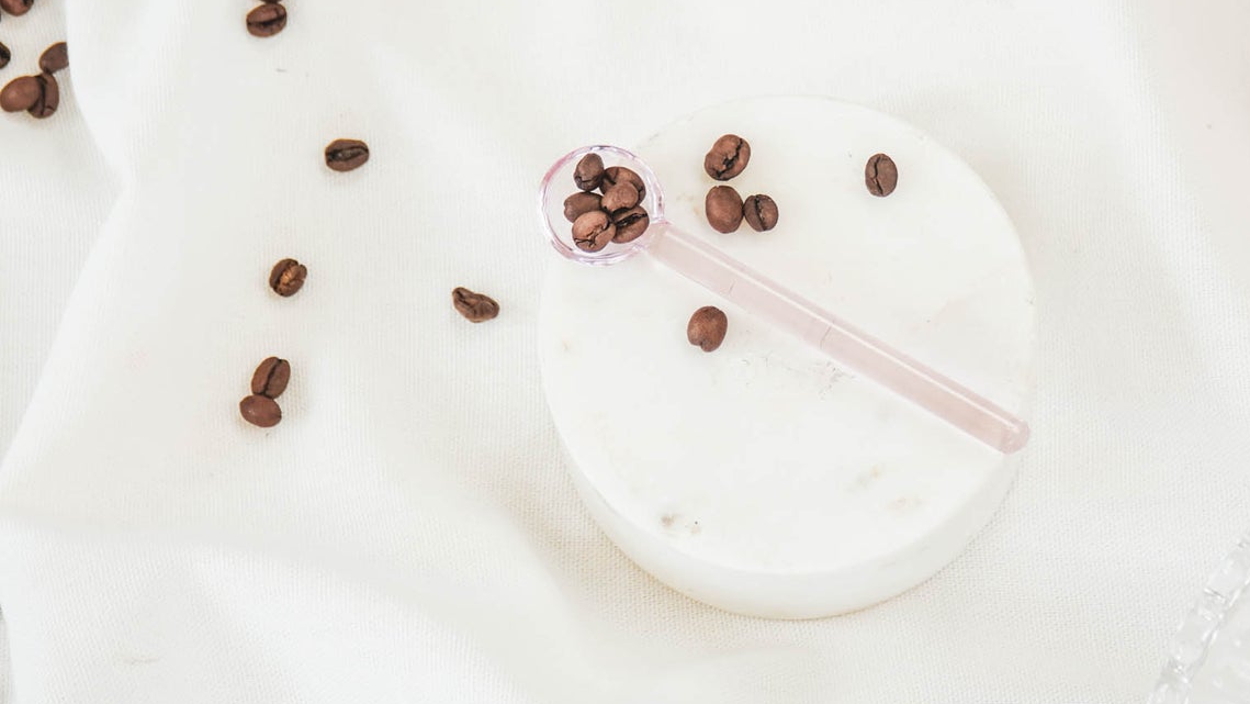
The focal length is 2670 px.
Q1. Estimate the distance that separates the pink glass teaspoon at 773,302 and the round white marble coaster at 768,403. (in centimeters) Write numbers in words.
A1. Two centimetres

Q2. Give me the range from the camera to the round white marble coaster. (in centimeters) Write numbers in words.
A2. Fifty-seven centimetres

Q3. depth of the spot at 448,656
(in centimeters) Write numbers in words.
A3. Fifty-seven centimetres

Q4. Guess how far the spot at 983,304 is from the lens. (in centimeters) Write numbers in words.
A4. Fifty-eight centimetres

Q5. what is distance of the pink glass teaspoon to the camera
(in centimeters) Write numbers in words.
A5. Fifty-seven centimetres

